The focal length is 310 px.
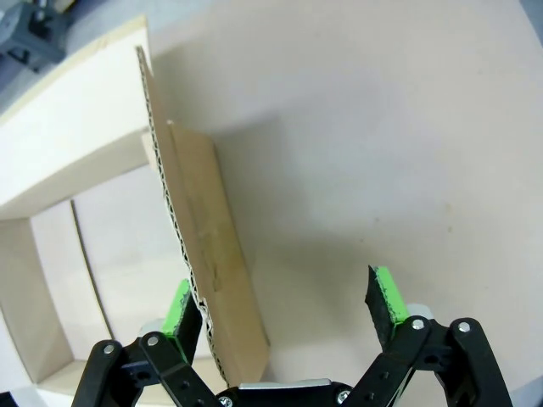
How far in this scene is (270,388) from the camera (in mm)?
77

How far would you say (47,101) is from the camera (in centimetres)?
25.3

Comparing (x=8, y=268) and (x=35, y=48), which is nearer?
(x=8, y=268)

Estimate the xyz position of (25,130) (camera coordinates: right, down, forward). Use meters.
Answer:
(-0.280, -0.092, 0.263)

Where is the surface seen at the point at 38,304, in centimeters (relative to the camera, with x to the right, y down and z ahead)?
(-35.8, 14.4, 36.3)

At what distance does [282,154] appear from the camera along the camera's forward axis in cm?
32.1

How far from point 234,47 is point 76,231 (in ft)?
1.037

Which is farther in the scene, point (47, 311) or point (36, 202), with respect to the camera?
point (47, 311)

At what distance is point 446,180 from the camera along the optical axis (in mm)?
290

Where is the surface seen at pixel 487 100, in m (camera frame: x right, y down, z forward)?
(0.243, -0.125, 0.273)

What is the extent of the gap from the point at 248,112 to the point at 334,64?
0.354 feet

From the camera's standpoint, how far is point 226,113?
32.9cm

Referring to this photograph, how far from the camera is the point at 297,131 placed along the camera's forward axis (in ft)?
1.038

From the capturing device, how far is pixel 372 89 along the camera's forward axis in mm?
299

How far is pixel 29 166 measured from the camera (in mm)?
263

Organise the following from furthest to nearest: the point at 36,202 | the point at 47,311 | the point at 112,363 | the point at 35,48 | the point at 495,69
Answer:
the point at 35,48, the point at 47,311, the point at 36,202, the point at 495,69, the point at 112,363

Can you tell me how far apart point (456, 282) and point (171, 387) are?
1.047 ft

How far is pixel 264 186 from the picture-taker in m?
0.326

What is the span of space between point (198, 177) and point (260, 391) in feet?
0.703

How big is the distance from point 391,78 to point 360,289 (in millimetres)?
229

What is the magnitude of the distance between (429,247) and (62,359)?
1.776 ft

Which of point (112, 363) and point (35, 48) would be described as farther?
point (35, 48)

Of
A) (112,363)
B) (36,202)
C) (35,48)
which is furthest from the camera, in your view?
(35,48)
